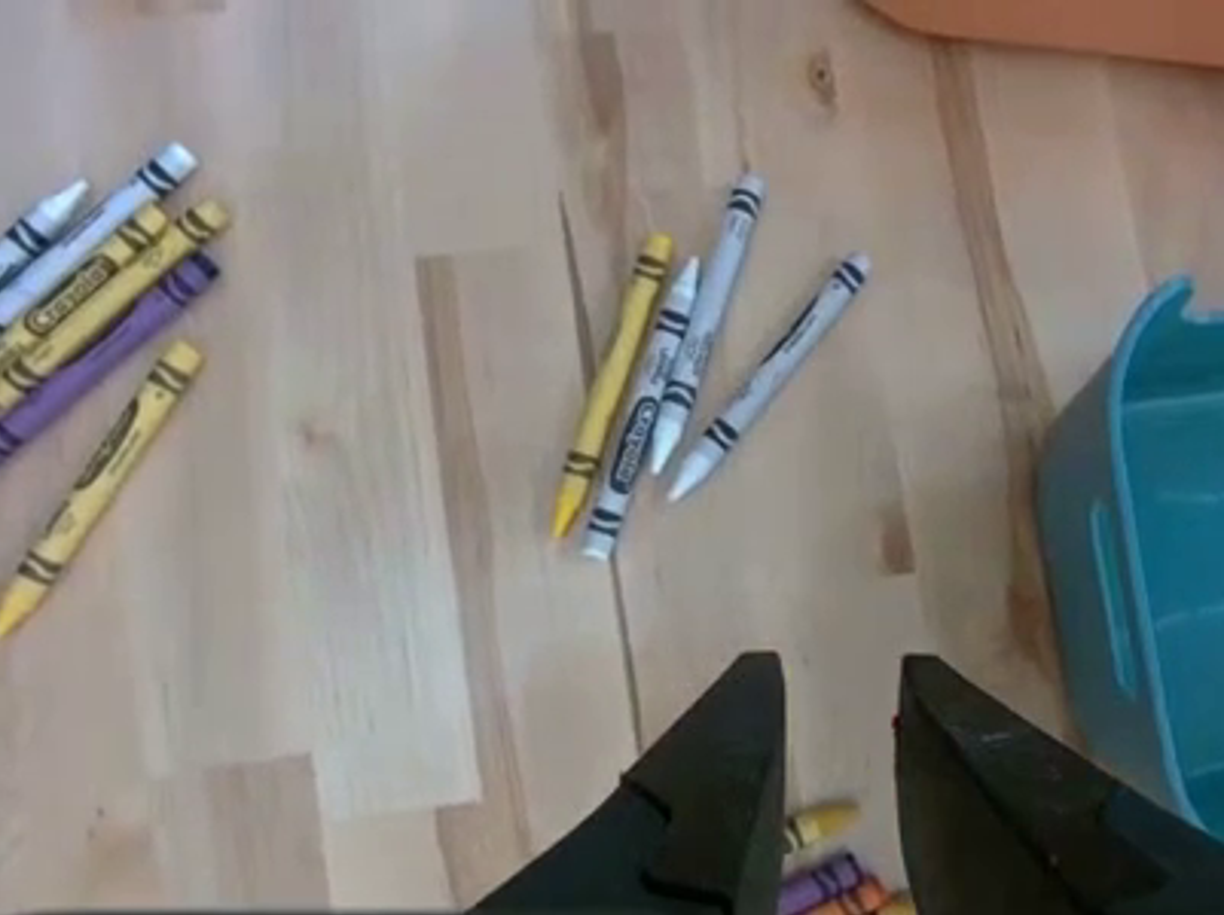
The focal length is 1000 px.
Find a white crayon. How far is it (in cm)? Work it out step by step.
Position in the image: (825, 306)
Endpoints: (671, 499), (866, 257)
Size in pixels = sqrt((866 - 671)^2 + (499 - 257)^2) = 311 px
Actual size ≈ 9.3 cm
Distance = focal length * actual size / size in pixels = 1000 * 9.3 / 311 = 29.9 cm
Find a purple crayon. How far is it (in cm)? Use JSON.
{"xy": [41, 410], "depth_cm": 26.5}
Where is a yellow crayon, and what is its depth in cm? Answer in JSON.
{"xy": [175, 367], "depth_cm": 27.0}
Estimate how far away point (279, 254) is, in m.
0.281
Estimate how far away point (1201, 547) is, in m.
0.300
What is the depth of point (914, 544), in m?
0.293
